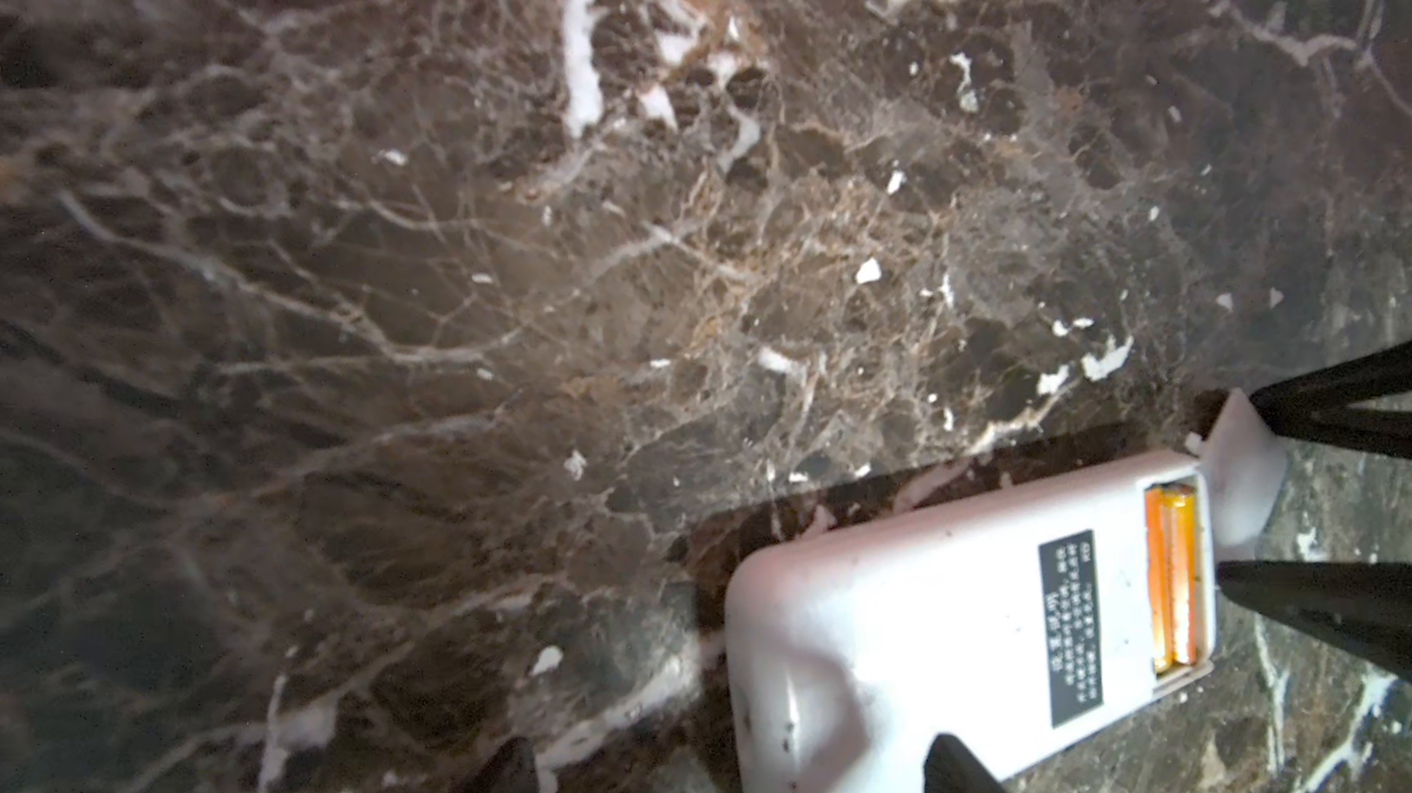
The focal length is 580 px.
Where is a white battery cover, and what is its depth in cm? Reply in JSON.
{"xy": [1249, 471], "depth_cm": 17.2}
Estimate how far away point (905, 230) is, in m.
0.13
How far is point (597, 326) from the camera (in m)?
0.10
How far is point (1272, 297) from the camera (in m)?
0.19
